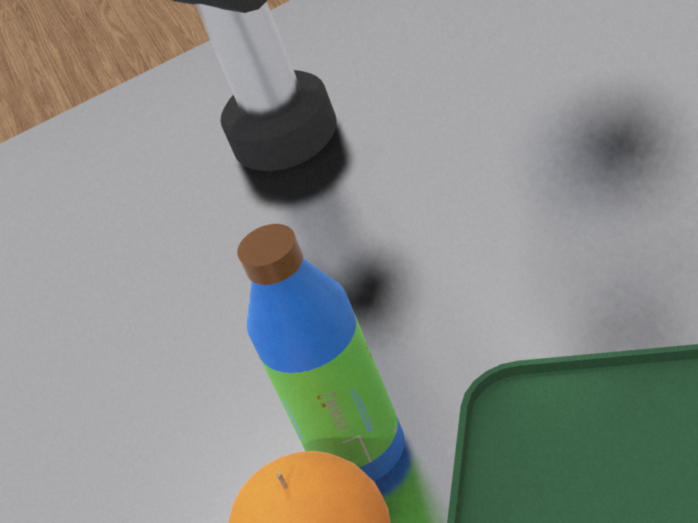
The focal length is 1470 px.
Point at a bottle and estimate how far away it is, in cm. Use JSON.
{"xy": [317, 354], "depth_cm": 73.6}
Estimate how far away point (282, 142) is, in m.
1.013
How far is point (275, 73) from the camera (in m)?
1.000
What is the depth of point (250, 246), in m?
0.723
